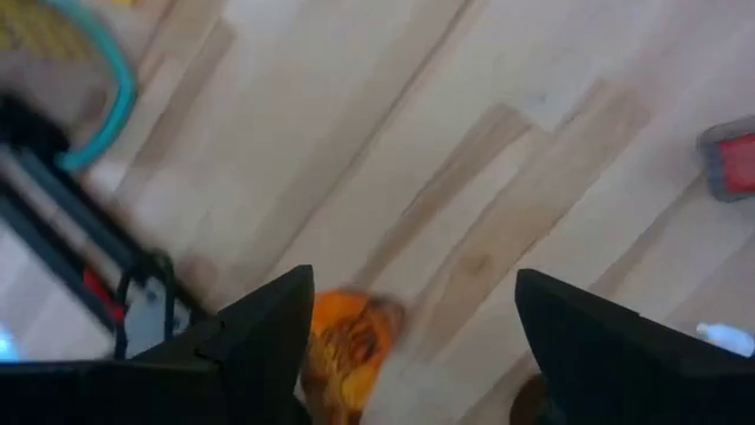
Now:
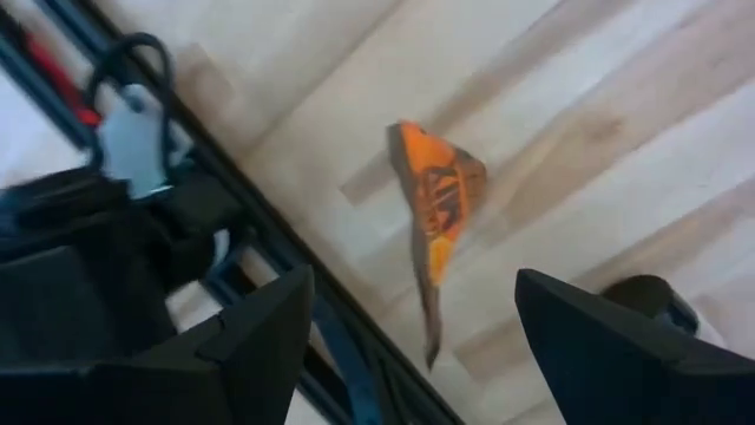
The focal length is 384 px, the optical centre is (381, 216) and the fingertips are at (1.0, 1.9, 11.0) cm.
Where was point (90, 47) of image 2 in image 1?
[120, 262]
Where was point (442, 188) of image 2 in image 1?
[359, 331]
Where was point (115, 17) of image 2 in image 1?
[137, 237]
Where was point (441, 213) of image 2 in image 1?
[359, 348]
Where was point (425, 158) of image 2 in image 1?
[336, 315]
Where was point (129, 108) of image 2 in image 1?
[146, 298]
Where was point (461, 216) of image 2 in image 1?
[381, 346]
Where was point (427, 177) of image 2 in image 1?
[340, 329]
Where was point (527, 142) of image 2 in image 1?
[430, 280]
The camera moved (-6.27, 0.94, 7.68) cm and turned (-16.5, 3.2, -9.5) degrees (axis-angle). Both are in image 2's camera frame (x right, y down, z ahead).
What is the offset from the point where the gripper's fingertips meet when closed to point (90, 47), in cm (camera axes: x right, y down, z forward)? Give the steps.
Match in image 1: (120, 262)
Lens distortion: small
Corrected for the turn = (120, 262) rotated by (16.5, -3.2, 9.5) degrees = (86, 102)
Shift in y = 102 - 47 = 55 px
Pixels from centre = 102 - 216 = -114 px
Depth = (focal length * move down - pixels from centre * move ahead) / shift = (384 * 0.94 - (-114) * 7.68) / 55 = (360.96 - (-875.52)) / 55 = 1236.48 / 55 = 22.5 cm
Right of the camera ≈ -17.3 cm
Down from the camera ≈ -10.0 cm
Offset = (right, down, depth) - fingertips = (-17.3, -10.0, 22.5) - (1.0, 1.9, 11.0) = (-18.3, -11.9, 11.5) cm
Between the fingers? no
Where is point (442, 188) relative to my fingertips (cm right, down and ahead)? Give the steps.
Match in image 1: (359, 331)
Lens distortion: small
Corrected for the turn = (359, 331) rotated by (16.5, -3.2, 9.5) degrees = (330, 211)
Shift in x = 330 - 442 = -112 px
Pixels from centre = 330 - 381 = -51 px
Depth = (focal length * move right - pixels from centre * move ahead) / shift = (384 * (-6.27) - (-51) * 7.68) / (-112) = (-2407.68 - (-391.68)) / (-112) = -2016 / (-112) = 18.0 cm
Right of the camera = (x - centre x) * depth / focal length = (442 - 381) * 18.0 / 384 = 2.9 cm
Down from the camera = (y - centre y) * depth / focal length = (188 - 216) * 18.0 / 384 = -1.3 cm
Offset = (right, down, depth) - fingertips = (2.9, -1.3, 18.0) - (1.0, 1.9, 11.0) = (1.9, -3.2, 7.0) cm
Between the fingers? no
